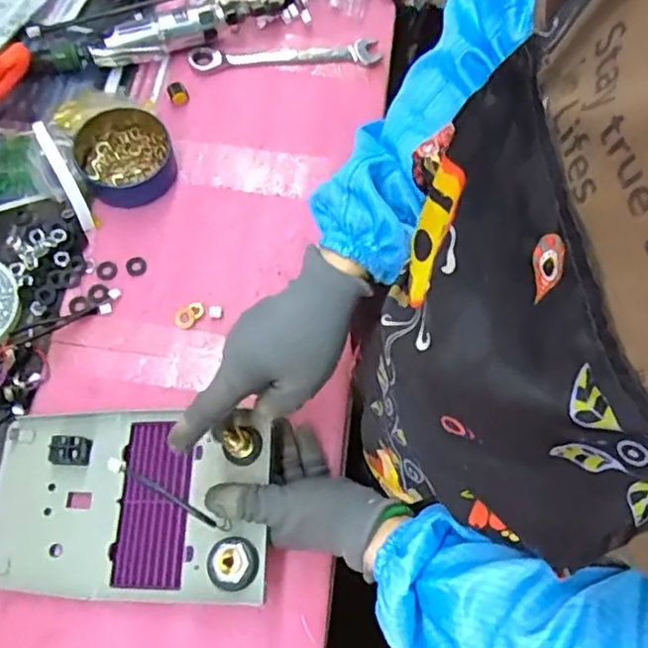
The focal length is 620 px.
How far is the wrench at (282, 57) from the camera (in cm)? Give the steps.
Edges: (188, 60), (381, 53)
Physical size across the view ≈ 21.8 cm
Apparent size = √((381 - 188)² + (60 - 53)²) = 193 px
Distance from the camera = focal length · physical size / apparent size = 620 · 21.8 / 193 = 70.0 cm
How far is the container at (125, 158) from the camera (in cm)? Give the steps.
Edges: (74, 158), (176, 158)
Physical size across the view ≈ 10.4 cm
Apparent size = 176 - 74 = 102 px
Distance from the camera = focal length · physical size / apparent size = 620 · 10.4 / 102 = 63.2 cm
